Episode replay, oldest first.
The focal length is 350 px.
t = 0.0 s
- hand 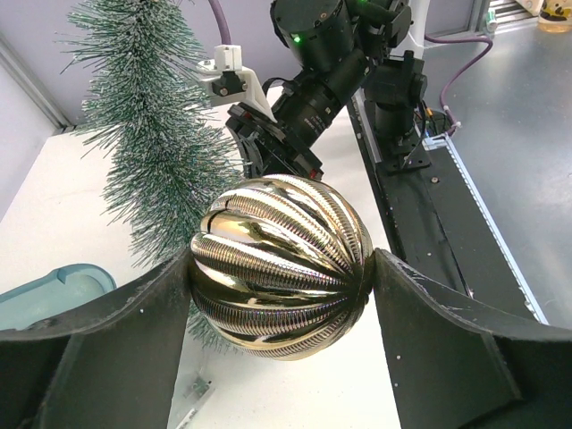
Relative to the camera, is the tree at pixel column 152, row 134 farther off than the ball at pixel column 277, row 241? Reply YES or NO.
YES
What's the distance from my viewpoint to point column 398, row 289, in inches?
4.4
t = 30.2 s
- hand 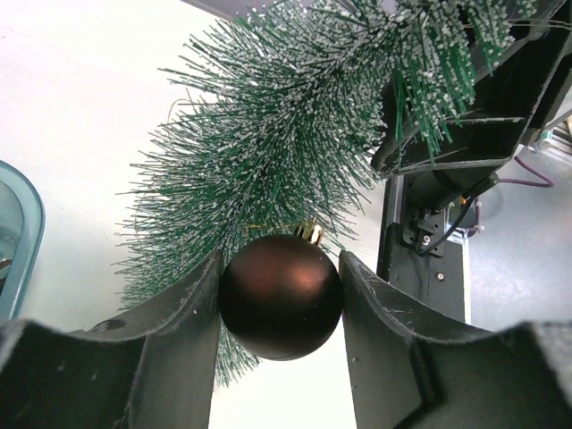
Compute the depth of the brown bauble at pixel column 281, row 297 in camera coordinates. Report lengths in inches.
4.7
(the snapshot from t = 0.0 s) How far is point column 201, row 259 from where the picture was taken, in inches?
5.1
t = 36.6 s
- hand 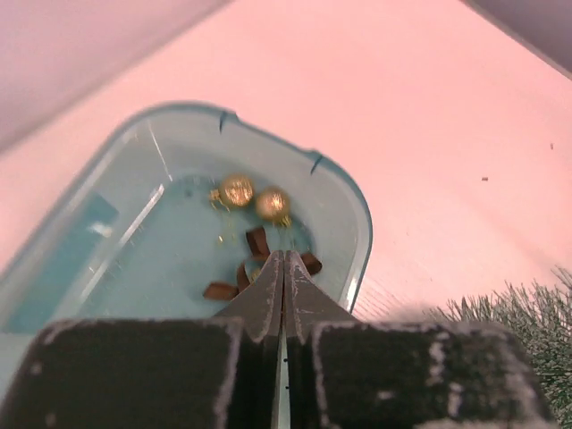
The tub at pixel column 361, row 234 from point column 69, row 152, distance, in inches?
12.8
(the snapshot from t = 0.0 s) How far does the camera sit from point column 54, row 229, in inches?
25.0
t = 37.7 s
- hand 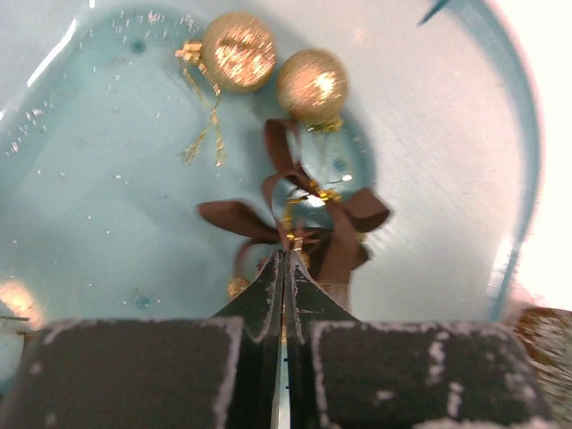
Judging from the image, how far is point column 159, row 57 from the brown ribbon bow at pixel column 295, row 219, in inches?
4.5
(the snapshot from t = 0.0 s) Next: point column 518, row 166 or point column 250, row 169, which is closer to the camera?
point column 250, row 169
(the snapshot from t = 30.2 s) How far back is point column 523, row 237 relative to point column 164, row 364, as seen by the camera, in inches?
20.4
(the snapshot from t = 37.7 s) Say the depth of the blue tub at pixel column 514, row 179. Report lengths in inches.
9.8
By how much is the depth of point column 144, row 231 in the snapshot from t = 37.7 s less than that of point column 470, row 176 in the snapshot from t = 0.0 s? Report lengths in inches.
13.7
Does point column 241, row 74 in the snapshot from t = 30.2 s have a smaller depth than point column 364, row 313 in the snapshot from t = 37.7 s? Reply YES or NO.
YES
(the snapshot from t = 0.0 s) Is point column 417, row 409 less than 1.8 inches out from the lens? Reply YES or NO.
NO
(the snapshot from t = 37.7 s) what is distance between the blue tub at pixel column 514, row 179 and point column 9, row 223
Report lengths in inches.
12.1
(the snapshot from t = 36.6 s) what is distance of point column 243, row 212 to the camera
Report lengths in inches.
15.1
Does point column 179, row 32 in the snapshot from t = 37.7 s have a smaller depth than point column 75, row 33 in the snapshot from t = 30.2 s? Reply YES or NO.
YES
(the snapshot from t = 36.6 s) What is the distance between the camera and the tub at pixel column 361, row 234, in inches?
12.4
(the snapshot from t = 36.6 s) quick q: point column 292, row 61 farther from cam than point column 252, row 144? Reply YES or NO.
YES
